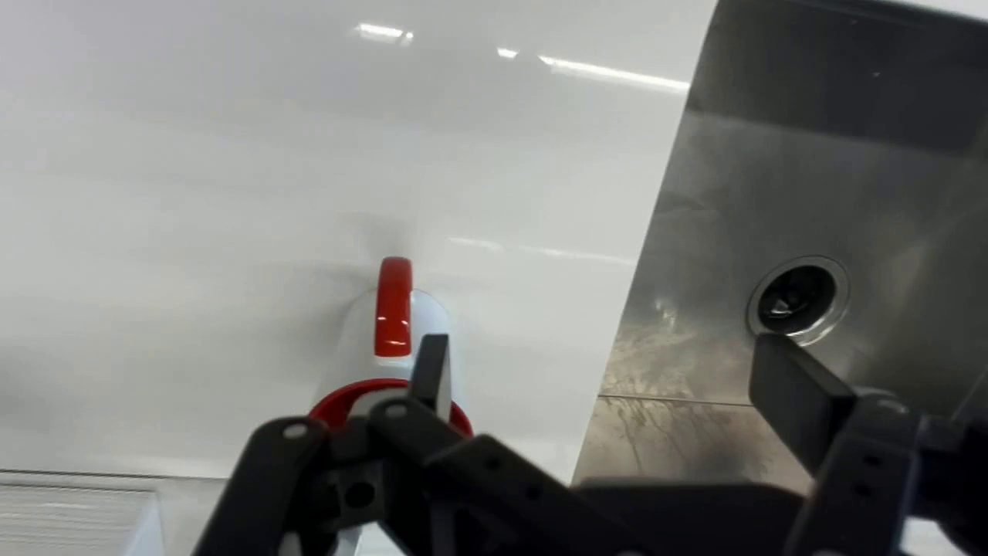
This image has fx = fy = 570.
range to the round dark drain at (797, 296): 62.0 centimetres.
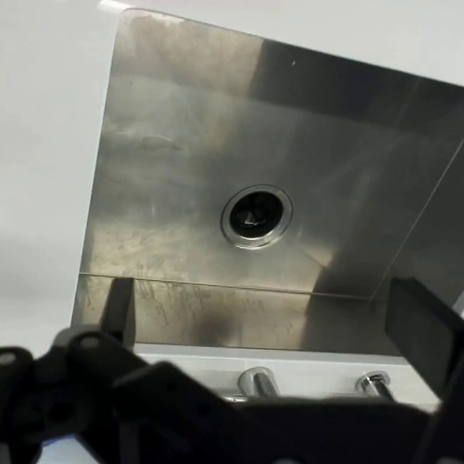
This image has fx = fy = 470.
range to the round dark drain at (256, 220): 76.0 centimetres.
